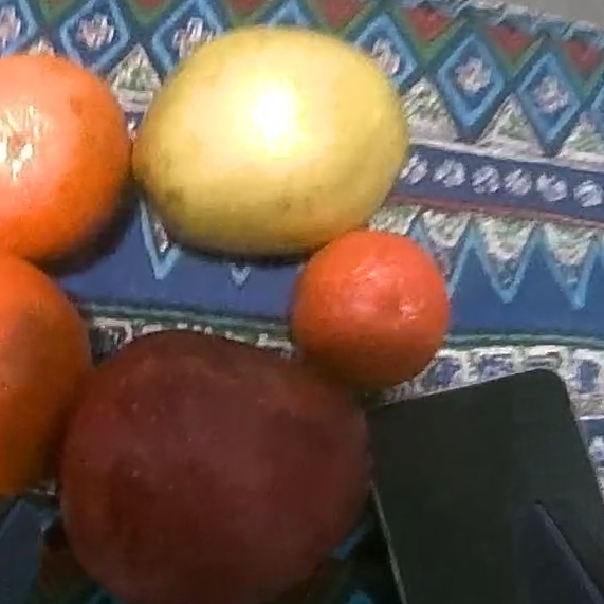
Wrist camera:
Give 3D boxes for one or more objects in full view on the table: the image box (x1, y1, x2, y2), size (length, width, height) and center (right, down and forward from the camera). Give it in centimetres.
yellow pear: [133, 26, 408, 257], [7.3, 5.4, 6.2], [-0.9, -3.8, 18.9] cm

